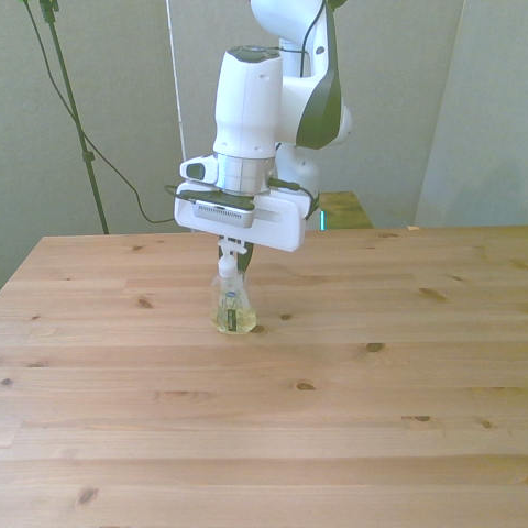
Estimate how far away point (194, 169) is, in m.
0.599
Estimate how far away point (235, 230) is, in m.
0.624
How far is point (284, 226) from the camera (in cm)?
59.2
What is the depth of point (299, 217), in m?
0.585
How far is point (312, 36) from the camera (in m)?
0.663
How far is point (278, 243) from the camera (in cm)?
60.4
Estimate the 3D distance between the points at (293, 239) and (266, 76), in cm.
21.0
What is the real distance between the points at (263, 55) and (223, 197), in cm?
18.5
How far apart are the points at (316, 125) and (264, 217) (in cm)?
14.5
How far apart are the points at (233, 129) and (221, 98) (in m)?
0.040
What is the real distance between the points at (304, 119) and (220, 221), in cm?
18.4
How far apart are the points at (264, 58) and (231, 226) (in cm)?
22.3
